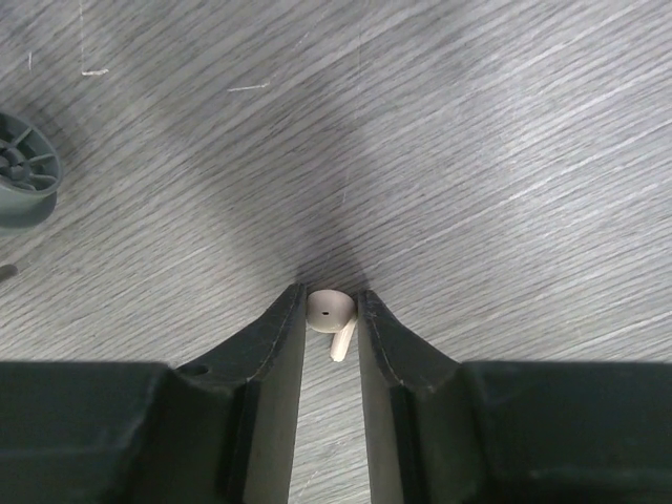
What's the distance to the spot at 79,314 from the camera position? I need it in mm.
It's about 159 millimeters away.
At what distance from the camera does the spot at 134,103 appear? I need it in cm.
I'd say 12.6 centimeters.
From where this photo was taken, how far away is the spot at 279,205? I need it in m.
It's roughly 0.138 meters from the lens.
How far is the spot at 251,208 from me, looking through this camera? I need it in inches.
I'd estimate 5.5 inches.
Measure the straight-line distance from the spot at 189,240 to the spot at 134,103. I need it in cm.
I'd say 4.7 centimeters.
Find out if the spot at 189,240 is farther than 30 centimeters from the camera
no
